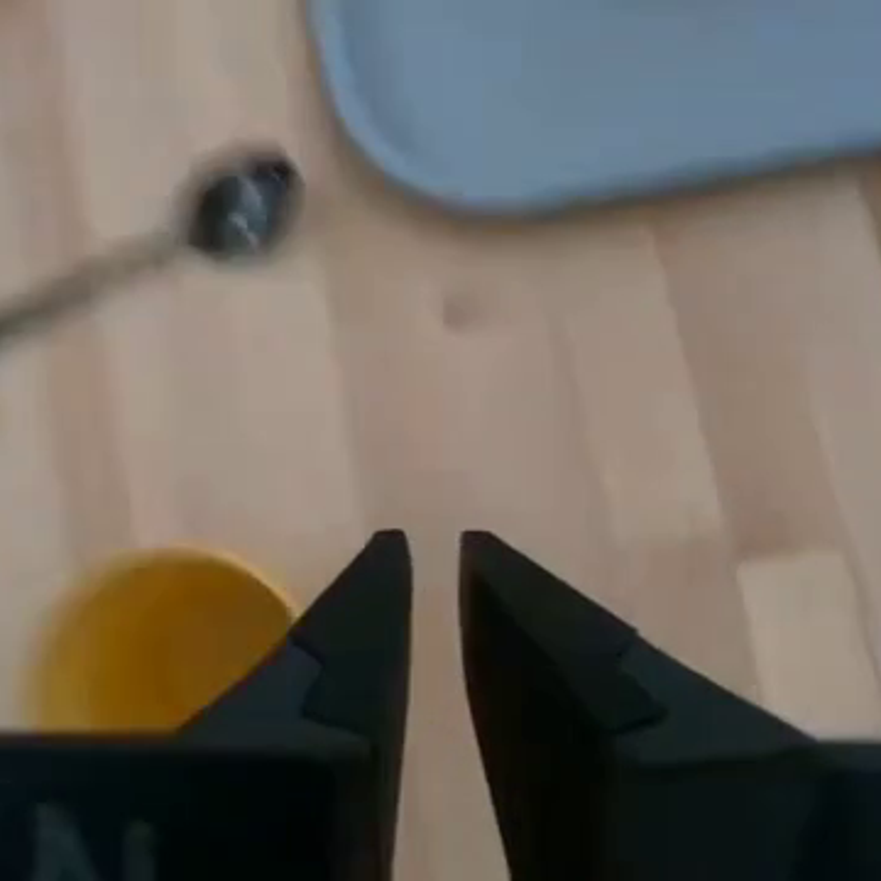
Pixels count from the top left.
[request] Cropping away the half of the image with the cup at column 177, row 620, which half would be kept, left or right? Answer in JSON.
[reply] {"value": "right"}
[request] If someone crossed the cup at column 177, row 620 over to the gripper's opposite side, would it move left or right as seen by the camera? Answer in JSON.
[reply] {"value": "right"}
